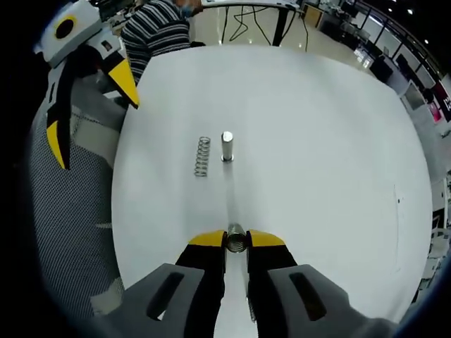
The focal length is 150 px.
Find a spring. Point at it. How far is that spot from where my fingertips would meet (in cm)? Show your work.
Where the fingertips would meet: pixel (235, 235), depth ≈ 12.5 cm
Spring: pixel (201, 168), depth ≈ 18.9 cm
Ahead = object depth - fingertip depth = 18.9 - 12.5 = 6.4 cm
Right of the fingertips ≈ -4.3 cm
Down from the fingertips ≈ -6.0 cm
Total distance = sqrt(ahead^2 + right^2 + down^2) = sqrt(6.4^2 + (-4.3)^2 + (-6.0)^2) = 9.8 cm
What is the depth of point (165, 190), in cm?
17.9
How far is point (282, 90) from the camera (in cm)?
24.5
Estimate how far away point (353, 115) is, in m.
0.239
